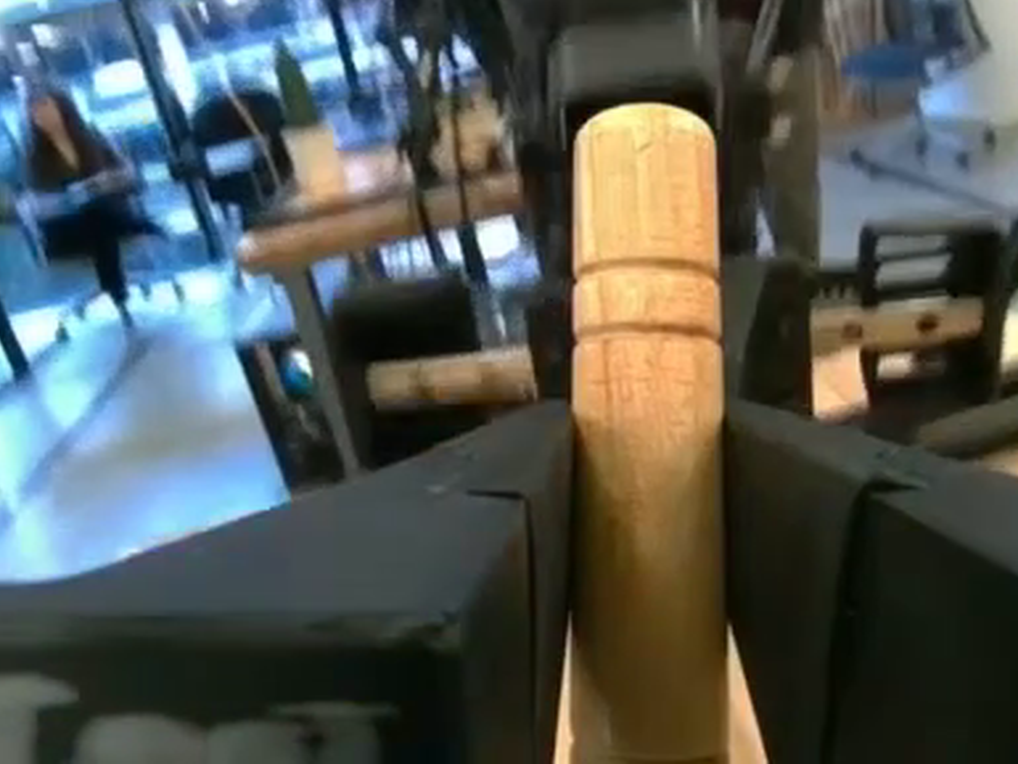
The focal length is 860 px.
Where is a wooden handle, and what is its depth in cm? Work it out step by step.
Position in the image: (646, 712)
Endpoints: (577, 433), (717, 433)
Span in pixels = 717 - 577 = 140 px
Real span: about 1.6 cm
Depth = focal length * real span / span in pixels = 860 * 1.6 / 140 = 9.8 cm
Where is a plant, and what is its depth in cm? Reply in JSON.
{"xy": [300, 107], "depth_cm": 222.7}
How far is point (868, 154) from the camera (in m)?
4.123
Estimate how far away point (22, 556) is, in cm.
243.8
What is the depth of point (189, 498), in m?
2.548
